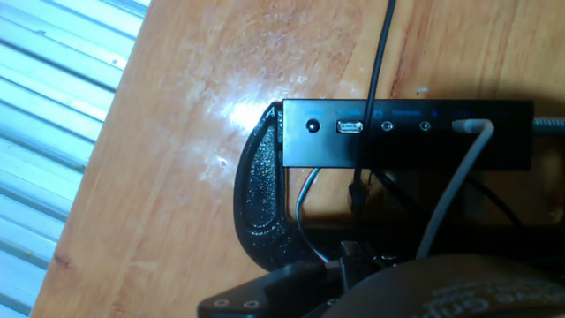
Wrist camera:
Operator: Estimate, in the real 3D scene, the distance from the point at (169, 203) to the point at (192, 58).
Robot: 12.0 cm.
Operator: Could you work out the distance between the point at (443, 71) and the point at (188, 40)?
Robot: 20.5 cm.
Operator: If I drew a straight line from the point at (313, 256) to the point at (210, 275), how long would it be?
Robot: 8.9 cm.
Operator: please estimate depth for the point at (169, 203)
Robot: 33.1 cm.
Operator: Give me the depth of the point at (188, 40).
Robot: 32.4 cm.
